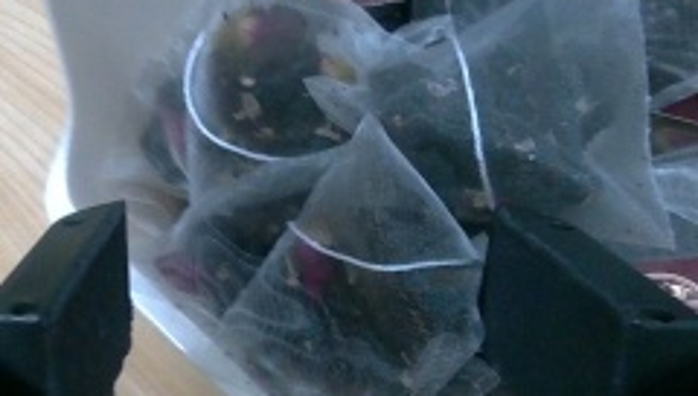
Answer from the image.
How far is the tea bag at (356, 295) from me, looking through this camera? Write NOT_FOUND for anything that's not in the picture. 10.6 centimeters
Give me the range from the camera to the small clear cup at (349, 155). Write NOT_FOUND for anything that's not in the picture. NOT_FOUND
